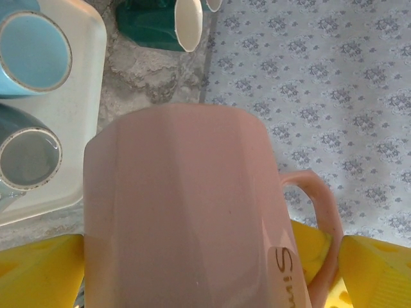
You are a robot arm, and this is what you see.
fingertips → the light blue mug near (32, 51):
194 mm
